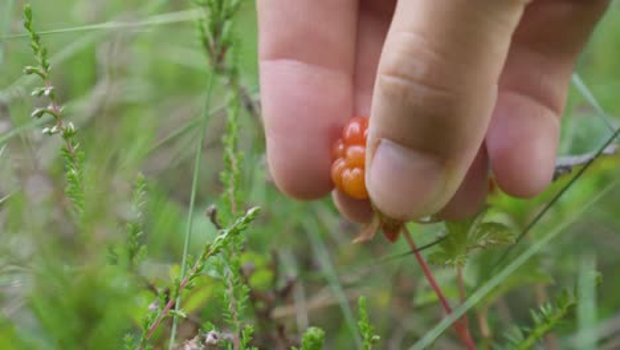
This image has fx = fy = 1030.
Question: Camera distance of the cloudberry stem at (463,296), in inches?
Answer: It's 8.4 in away.

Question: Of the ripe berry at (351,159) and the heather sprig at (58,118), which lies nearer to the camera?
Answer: That would be the heather sprig.

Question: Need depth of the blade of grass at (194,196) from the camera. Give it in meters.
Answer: 0.199 m, roughly.

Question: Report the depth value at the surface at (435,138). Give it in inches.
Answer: Approximately 7.2 in.

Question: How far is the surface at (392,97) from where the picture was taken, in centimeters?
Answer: I'd say 18.0 cm.

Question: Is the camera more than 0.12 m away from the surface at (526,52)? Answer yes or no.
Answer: yes

